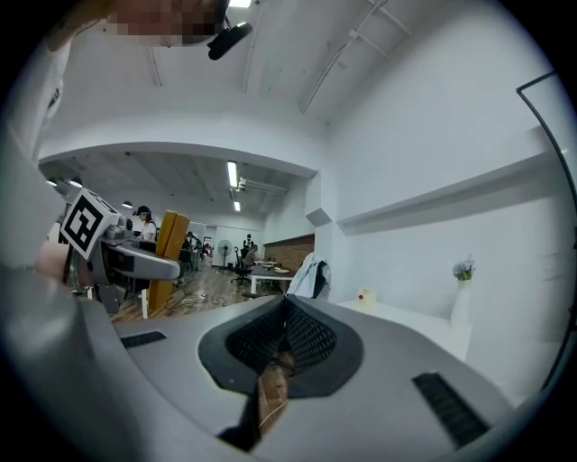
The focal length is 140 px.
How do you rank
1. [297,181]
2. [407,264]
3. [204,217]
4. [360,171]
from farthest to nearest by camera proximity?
1. [204,217]
2. [297,181]
3. [360,171]
4. [407,264]

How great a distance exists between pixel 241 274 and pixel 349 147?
4901mm

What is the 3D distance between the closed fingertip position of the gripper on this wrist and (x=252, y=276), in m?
2.050

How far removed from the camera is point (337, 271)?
55.41 inches

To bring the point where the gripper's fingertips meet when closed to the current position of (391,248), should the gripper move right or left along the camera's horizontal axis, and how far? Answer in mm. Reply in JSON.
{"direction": "right", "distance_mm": 828}

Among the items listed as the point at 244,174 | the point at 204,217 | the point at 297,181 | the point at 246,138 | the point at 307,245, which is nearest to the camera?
the point at 246,138

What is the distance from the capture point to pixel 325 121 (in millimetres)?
1820

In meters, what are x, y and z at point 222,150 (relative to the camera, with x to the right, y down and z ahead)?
(-0.762, -0.880, 1.326)

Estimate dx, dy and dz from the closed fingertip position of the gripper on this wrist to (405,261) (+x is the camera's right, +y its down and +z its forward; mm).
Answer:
(857, 192, 700)

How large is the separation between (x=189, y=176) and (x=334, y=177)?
4791 millimetres

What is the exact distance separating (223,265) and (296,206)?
421.6cm

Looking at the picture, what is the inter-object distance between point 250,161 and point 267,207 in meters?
4.137

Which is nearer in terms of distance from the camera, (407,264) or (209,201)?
(407,264)

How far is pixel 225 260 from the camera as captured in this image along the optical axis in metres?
5.236

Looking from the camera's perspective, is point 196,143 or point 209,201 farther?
point 209,201

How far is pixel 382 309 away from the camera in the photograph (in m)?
0.738

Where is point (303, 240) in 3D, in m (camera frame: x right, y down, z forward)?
(0.276, 0.251, 2.688)

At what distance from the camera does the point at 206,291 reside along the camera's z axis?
2.819 metres

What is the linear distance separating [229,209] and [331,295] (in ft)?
17.560

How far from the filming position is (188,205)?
4940 millimetres

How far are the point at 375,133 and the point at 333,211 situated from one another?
90.7 cm

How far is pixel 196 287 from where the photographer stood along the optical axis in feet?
9.771

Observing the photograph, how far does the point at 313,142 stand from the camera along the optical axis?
5.536 ft

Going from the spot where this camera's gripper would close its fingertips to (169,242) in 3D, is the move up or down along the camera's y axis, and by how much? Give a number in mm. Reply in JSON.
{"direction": "up", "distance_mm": 34}

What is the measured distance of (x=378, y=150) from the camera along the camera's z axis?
0.961 metres

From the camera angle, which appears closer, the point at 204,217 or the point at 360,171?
the point at 360,171

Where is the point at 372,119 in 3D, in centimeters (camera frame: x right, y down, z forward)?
(81.4, -106.0, 99.4)
